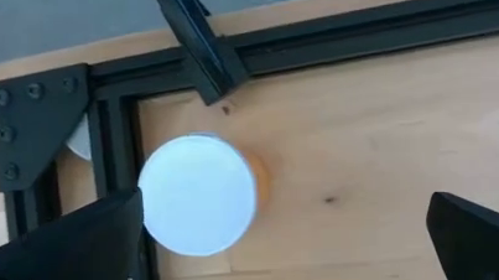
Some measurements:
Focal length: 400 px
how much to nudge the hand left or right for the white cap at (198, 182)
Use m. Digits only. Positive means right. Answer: -0.029
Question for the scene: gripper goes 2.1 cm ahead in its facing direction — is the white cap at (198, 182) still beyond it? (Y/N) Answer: Y
